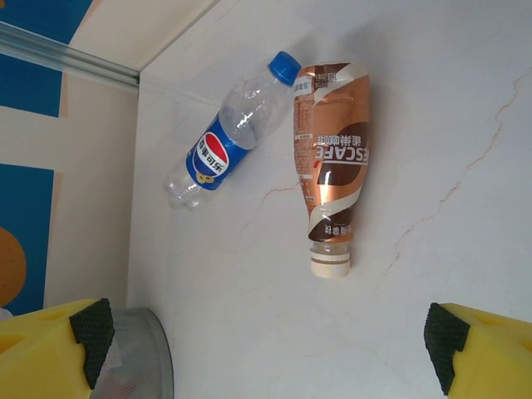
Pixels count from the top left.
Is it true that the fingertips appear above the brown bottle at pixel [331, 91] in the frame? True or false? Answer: false
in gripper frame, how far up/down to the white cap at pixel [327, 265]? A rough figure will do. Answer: down by 9 cm
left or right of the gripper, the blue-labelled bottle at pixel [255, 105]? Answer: left
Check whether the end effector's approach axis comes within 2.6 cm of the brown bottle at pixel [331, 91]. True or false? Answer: false
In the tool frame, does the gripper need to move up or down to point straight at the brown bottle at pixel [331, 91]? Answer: up
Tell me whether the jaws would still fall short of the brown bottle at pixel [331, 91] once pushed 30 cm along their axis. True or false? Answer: false
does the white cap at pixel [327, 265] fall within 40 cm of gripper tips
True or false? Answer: true
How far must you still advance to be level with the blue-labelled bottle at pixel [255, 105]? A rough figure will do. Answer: about 27 cm
